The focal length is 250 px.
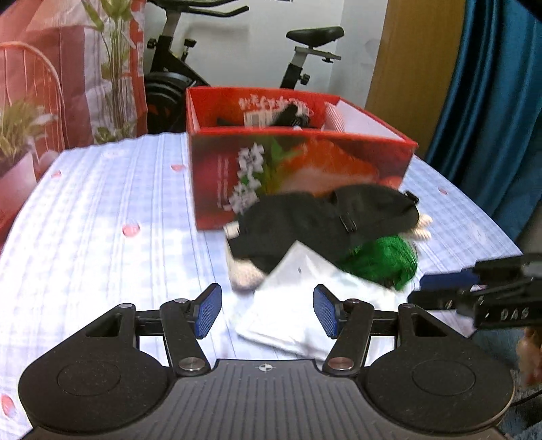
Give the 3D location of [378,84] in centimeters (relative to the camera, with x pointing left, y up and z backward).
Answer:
(-37.2, 48.1, -68.6)

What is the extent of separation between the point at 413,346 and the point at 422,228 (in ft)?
0.883

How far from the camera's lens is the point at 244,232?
0.242 m

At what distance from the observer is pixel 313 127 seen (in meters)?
0.475

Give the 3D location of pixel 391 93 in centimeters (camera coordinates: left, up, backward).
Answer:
(-42.5, 46.2, -69.6)

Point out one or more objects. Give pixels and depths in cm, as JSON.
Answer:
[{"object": "table", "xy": [102, 210], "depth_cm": 30.4}, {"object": "white folded cloth", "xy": [305, 305], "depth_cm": 22.1}, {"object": "red box", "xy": [298, 169], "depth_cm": 27.5}]

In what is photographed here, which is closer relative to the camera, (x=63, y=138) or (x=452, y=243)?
(x=452, y=243)

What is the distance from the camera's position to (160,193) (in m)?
0.345

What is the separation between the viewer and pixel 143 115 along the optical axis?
86.6 centimetres

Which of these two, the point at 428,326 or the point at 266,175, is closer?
the point at 428,326

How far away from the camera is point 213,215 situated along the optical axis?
0.941ft

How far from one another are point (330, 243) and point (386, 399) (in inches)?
8.15

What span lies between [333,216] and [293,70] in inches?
36.29

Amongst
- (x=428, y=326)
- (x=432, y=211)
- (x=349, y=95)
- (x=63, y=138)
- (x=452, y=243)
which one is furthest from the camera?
(x=349, y=95)

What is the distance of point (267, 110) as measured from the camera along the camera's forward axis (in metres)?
0.429

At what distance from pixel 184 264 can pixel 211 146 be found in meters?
0.124

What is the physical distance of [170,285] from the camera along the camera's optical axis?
0.777ft

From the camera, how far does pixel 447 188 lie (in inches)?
19.33
